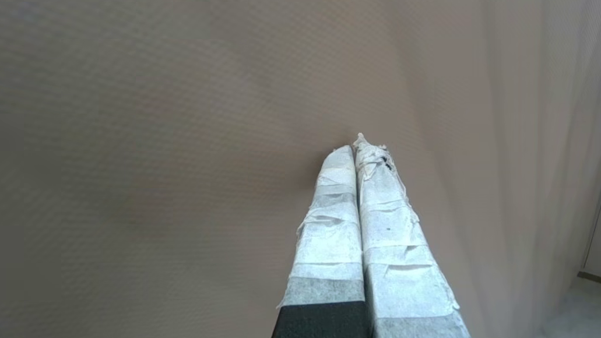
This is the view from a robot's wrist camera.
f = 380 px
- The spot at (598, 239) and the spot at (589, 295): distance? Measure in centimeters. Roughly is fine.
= 21
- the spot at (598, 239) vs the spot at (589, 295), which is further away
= spot at (589, 295)
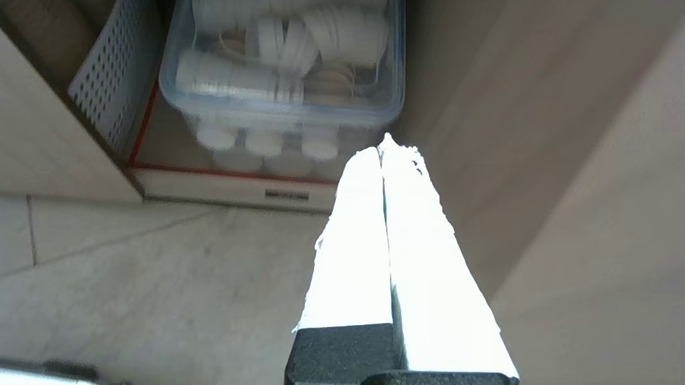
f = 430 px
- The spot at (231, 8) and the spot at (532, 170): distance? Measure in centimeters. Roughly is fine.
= 50
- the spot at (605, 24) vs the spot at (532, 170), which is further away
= spot at (532, 170)
